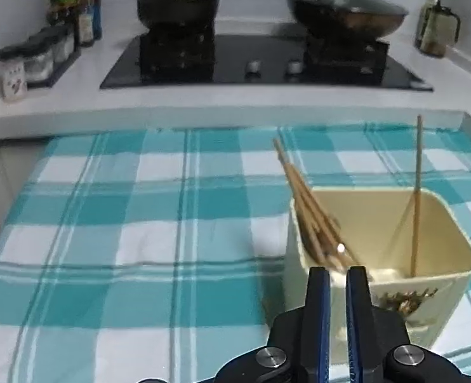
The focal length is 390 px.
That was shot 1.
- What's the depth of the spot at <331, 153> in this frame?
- approx. 66.8 centimeters
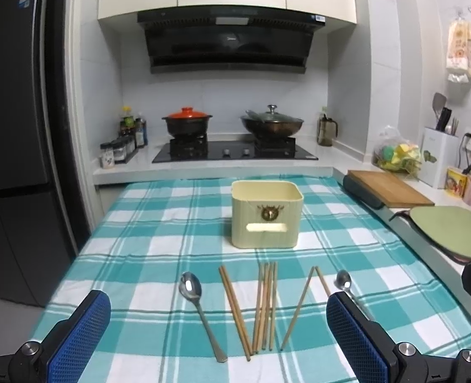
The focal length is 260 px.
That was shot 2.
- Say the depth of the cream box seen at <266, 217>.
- approx. 56.3 centimeters
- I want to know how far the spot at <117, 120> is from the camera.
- approx. 128.5 centimeters
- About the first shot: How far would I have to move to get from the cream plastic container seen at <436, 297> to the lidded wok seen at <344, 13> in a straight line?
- approx. 69.0 centimeters
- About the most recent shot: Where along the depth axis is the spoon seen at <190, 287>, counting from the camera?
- approx. 44.2 centimeters
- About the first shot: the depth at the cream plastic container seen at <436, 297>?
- approx. 29.2 centimeters
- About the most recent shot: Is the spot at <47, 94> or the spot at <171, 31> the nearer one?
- the spot at <47, 94>
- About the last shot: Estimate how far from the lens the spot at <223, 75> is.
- approx. 141.7 centimeters
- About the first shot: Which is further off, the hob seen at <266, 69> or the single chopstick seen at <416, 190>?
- the hob
